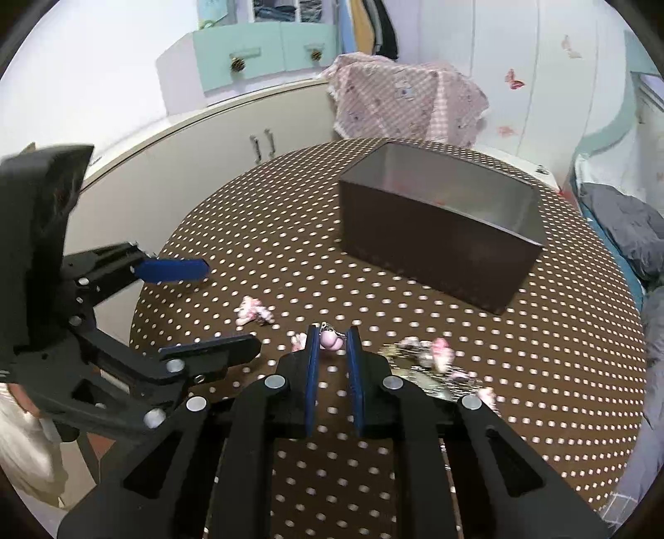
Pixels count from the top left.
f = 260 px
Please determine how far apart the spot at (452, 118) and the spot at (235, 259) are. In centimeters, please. 102.4
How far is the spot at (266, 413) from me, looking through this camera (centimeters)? 6.1
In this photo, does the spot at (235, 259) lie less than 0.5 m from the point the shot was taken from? Yep.
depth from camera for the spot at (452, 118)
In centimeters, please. 81.1
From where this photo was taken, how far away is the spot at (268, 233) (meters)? 0.230
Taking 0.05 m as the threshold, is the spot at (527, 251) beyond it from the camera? Yep.
